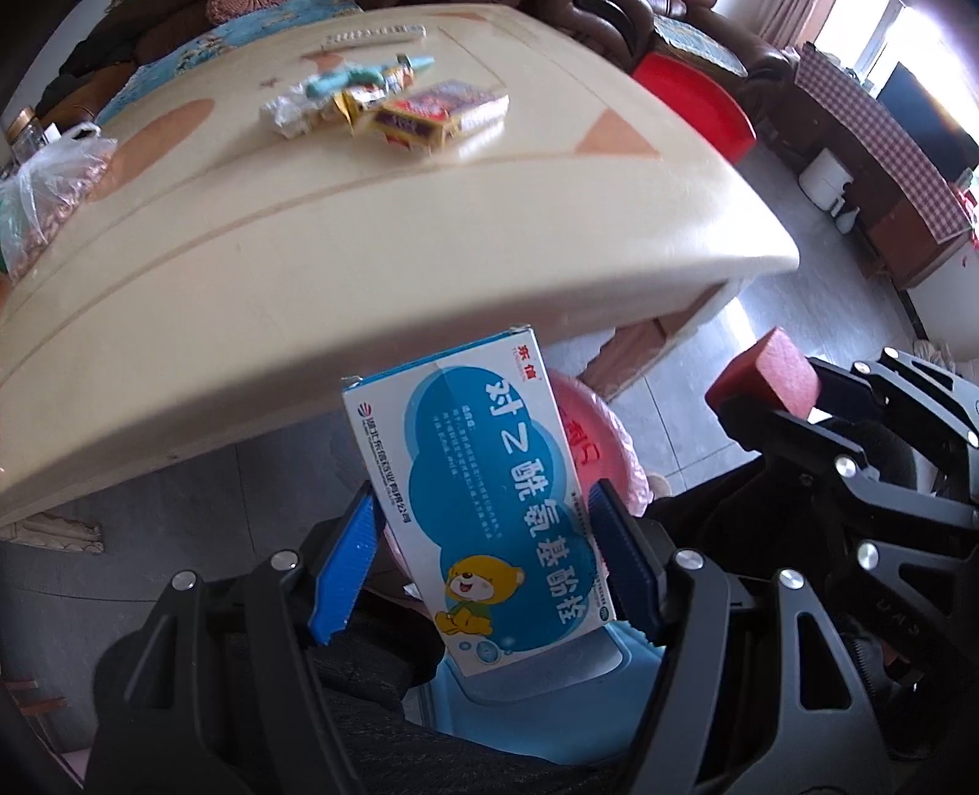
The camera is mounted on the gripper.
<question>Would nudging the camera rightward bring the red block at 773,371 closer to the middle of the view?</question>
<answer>Yes</answer>
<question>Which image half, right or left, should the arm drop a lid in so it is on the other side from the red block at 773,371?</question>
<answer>Left</answer>
